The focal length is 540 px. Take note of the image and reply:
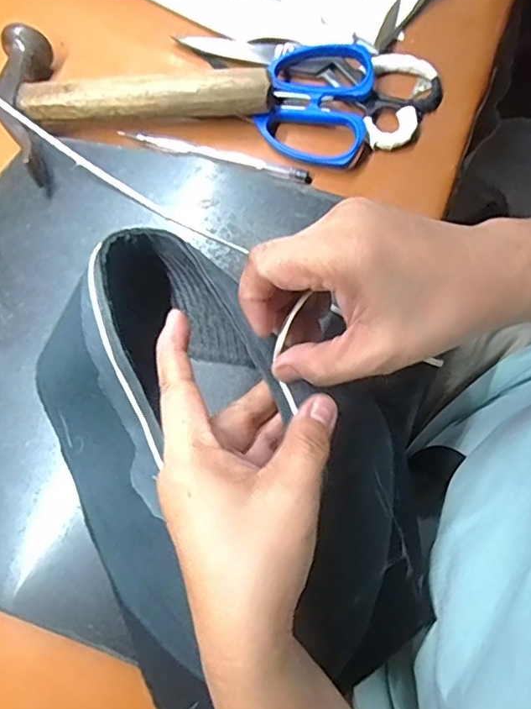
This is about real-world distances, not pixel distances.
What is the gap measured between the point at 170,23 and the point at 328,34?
0.119 metres

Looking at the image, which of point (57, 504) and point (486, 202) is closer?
point (57, 504)

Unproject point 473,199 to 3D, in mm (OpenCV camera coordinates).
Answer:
(252, -187, 658)

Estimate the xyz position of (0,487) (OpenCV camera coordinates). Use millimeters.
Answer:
(-166, 84, 340)

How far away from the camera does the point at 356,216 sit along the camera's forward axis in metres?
0.243

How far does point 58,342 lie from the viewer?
1.018ft

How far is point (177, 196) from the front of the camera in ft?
1.211

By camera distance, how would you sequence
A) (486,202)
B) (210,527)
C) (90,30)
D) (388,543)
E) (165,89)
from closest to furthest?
1. (210,527)
2. (388,543)
3. (165,89)
4. (90,30)
5. (486,202)

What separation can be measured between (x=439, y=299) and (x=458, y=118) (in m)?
0.213

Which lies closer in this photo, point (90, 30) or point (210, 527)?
point (210, 527)

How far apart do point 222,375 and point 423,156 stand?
0.211m

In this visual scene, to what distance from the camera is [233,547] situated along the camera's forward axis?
22.5cm

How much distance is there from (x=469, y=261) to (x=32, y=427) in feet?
0.901

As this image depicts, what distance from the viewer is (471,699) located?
0.809 ft

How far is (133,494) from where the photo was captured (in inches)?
12.72

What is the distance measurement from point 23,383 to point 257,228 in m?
0.181

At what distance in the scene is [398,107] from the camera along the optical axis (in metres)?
0.389

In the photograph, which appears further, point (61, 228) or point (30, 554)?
point (61, 228)

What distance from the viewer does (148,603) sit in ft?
1.029

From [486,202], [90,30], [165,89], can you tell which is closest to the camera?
[165,89]

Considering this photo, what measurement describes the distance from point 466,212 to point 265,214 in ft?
1.328

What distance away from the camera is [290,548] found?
0.229 meters

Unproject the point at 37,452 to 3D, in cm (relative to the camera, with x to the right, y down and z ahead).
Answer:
(-14.4, 6.2, 34.3)
